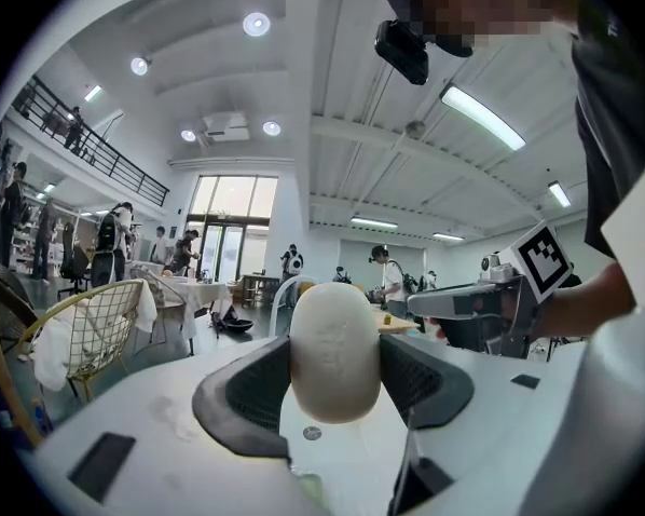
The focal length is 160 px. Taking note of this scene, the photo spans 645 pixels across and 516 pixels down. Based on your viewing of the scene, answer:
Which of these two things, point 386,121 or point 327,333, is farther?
point 386,121

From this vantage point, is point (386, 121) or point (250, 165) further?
point (250, 165)

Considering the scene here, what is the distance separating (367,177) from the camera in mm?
2530

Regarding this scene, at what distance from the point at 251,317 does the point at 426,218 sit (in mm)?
4432

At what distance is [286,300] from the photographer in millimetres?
4033

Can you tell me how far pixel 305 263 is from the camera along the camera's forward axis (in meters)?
4.875

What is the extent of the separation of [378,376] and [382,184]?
10.136 feet

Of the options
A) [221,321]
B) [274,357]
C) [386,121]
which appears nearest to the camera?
[274,357]

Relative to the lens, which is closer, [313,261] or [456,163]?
[456,163]

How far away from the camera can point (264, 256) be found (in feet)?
15.652

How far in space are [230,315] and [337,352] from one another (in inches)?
105.67

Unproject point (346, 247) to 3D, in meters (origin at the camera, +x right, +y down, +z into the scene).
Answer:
(0.782, -0.332, 5.196)

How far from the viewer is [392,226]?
365.3 cm

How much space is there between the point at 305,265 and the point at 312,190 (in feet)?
7.721

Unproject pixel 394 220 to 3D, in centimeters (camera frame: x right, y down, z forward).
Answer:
(179.2, -94.0, 380.6)

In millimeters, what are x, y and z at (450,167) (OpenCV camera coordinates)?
(1638, -1177, 1594)

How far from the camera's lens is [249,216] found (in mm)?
5132

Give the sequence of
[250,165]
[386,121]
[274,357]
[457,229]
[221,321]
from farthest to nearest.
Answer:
1. [250,165]
2. [457,229]
3. [221,321]
4. [386,121]
5. [274,357]

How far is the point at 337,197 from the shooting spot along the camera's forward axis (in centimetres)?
327.5

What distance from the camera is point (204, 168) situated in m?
4.843

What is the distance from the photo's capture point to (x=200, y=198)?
4970 millimetres

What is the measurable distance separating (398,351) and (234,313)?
8.838ft

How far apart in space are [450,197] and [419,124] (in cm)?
220.1
